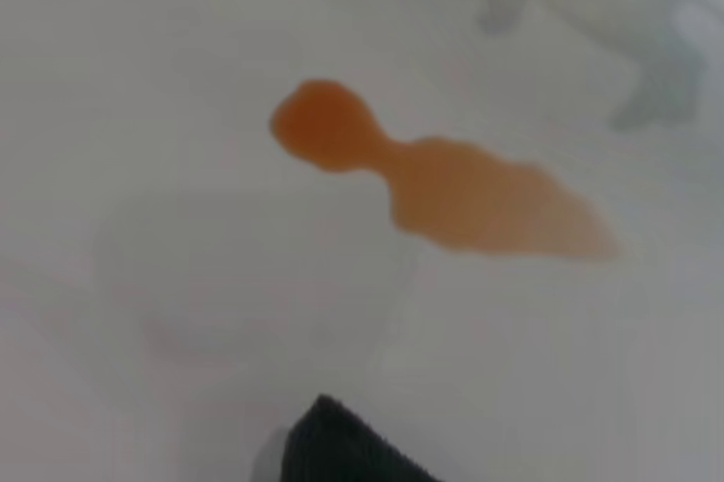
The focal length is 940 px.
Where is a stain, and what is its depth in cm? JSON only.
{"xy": [468, 200], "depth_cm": 33.4}
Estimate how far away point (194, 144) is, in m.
0.33
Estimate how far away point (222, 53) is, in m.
0.36
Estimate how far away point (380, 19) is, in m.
0.40
